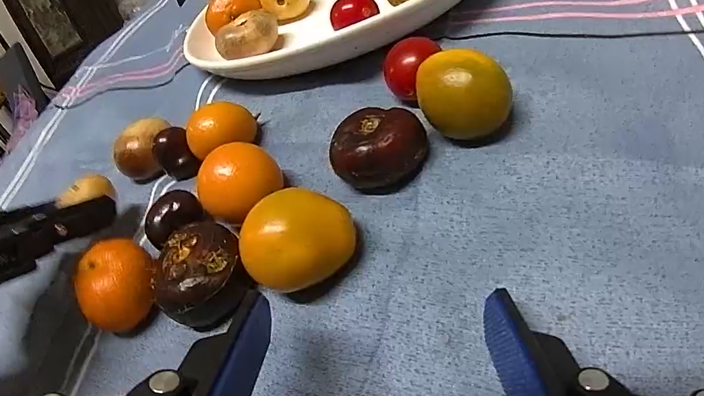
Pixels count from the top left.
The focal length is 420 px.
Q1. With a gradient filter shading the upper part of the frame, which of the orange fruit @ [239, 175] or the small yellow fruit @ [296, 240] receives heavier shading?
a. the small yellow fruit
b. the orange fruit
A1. b

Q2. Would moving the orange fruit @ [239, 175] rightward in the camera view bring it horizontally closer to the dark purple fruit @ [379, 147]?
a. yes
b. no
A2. a

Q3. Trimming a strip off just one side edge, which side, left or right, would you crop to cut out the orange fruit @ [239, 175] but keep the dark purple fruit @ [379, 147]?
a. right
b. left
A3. b

